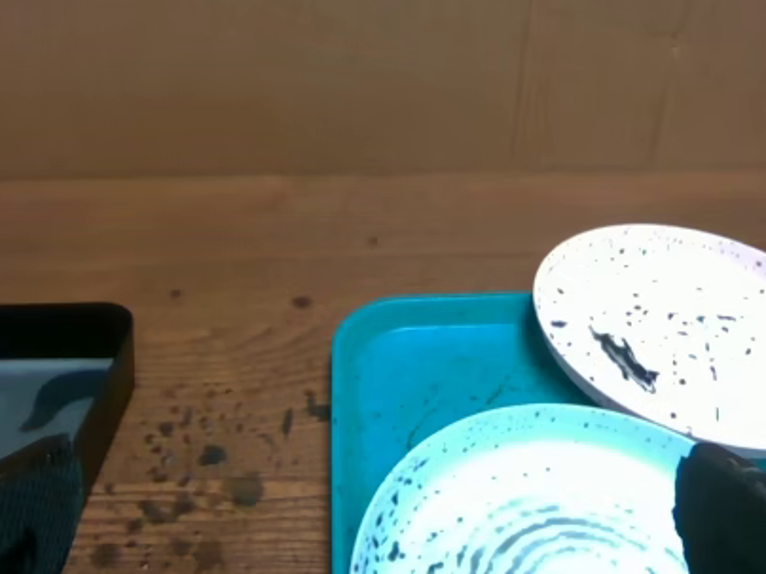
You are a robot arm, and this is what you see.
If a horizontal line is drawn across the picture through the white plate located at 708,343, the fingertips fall below it.
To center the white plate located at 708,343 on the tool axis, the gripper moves 19.3 cm to the right and 13.4 cm down.
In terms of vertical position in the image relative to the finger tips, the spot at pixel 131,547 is further down.
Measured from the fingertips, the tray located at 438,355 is 27.7 cm away.
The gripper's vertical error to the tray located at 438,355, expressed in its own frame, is 14.5 cm down.
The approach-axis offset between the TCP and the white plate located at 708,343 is 23.0 cm.
